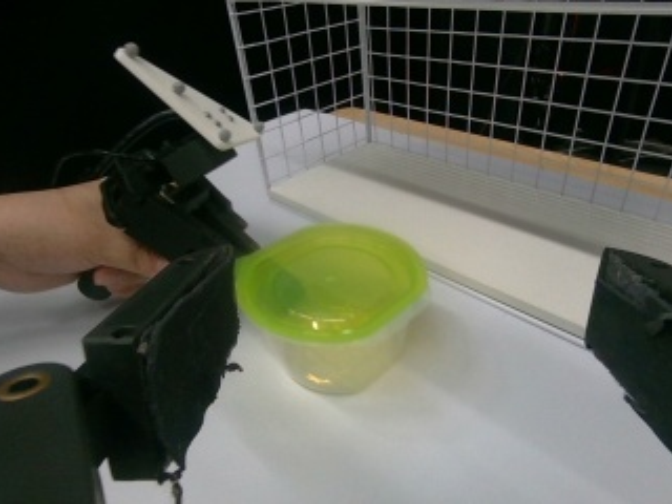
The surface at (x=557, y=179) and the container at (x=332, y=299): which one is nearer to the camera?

The nearer one is the container at (x=332, y=299).

